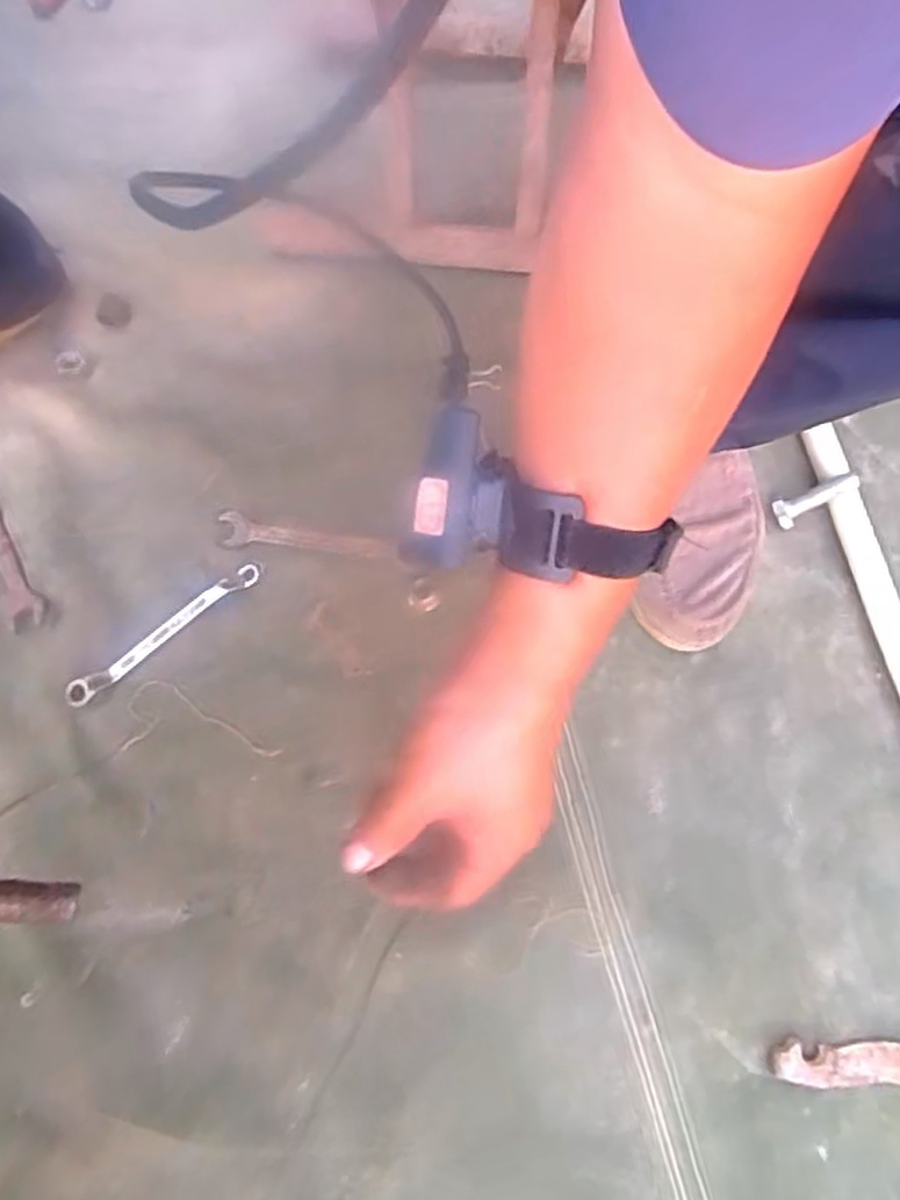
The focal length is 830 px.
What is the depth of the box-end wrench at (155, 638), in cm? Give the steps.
Edges: (66, 701), (261, 568)
Real size across the view ~ 15.4 cm
Size in pixels = sqrt((261 - 66)**2 + (701 - 568)**2) = 236 px
Distance from the camera = focal length * real size / size in pixels = 830 * 15.4 / 236 = 54.2 cm
